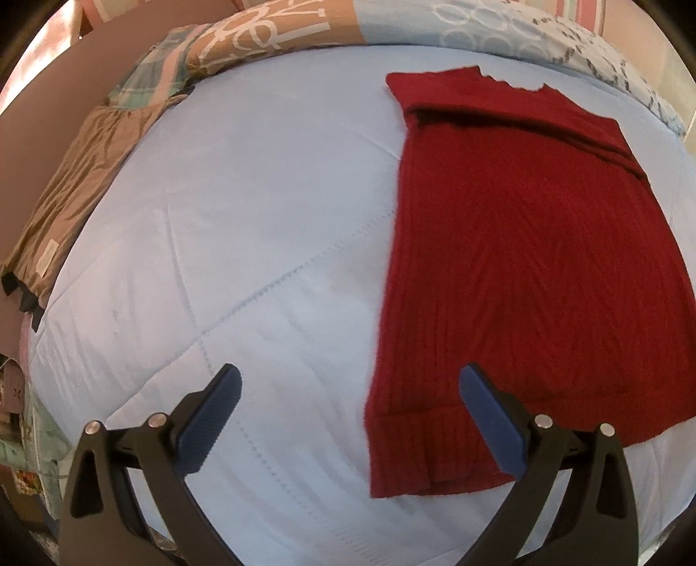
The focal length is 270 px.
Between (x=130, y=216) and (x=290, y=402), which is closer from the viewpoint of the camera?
(x=290, y=402)

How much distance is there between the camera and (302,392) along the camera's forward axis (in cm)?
16.6

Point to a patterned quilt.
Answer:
[304,26]

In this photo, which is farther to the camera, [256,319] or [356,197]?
[356,197]

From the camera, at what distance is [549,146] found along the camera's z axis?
22.5cm

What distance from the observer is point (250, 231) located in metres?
0.233

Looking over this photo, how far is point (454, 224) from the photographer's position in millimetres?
193

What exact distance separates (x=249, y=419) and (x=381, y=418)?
0.093 meters

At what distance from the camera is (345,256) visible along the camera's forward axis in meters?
0.204

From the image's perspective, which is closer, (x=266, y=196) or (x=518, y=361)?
(x=518, y=361)

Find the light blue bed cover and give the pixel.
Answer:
(244,227)

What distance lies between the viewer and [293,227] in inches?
8.89

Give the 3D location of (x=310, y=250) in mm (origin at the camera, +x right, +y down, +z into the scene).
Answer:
(-30, -29, 212)

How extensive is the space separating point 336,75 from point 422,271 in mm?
441

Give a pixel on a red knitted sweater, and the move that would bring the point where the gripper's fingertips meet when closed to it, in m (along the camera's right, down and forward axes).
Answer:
(513, 270), offset (0.121, -0.046, 0.038)

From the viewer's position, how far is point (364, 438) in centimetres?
14.7

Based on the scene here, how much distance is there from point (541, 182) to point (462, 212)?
11.1cm

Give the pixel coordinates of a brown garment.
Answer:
(73,204)

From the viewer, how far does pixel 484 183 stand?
209 mm

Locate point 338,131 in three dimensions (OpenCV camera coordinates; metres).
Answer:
(-0.012, -0.186, 0.285)

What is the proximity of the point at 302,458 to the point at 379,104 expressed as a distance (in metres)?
0.403
